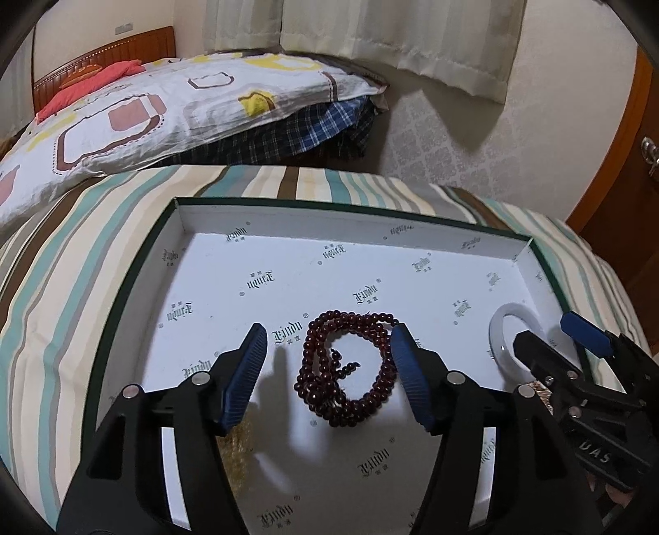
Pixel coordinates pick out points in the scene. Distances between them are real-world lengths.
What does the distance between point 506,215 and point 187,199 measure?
0.398 m

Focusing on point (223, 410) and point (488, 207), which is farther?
point (488, 207)

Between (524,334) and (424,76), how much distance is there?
2.574ft

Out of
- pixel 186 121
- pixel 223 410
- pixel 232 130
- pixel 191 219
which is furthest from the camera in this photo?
pixel 232 130

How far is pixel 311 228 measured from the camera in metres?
0.187

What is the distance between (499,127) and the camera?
0.520 m

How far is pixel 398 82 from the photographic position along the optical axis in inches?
25.07

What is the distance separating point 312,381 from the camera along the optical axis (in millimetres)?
121

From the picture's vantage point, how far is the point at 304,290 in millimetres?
166

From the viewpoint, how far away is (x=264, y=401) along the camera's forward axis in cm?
11.7

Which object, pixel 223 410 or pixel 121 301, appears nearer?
pixel 223 410

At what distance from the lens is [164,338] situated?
12.7 centimetres

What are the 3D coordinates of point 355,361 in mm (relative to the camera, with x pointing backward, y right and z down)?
(-139, 15, 56)

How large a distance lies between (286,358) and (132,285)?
0.102 m

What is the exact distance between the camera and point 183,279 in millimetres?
156

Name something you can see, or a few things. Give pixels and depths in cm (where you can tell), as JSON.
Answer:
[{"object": "shallow cardboard tray", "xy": [177, 246], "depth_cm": 17.0}, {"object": "blue checked sheet", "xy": [321, 123], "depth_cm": 59.9}, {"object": "reddish wooden headboard", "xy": [103, 54]}, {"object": "white quilt", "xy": [144, 110], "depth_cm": 34.5}, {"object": "brown wooden door", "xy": [642, 185]}, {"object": "striped cloth", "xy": [61, 255]}]

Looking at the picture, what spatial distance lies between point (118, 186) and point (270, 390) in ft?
1.025

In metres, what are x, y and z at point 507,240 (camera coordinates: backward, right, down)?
(-0.199, 0.170, -0.023)
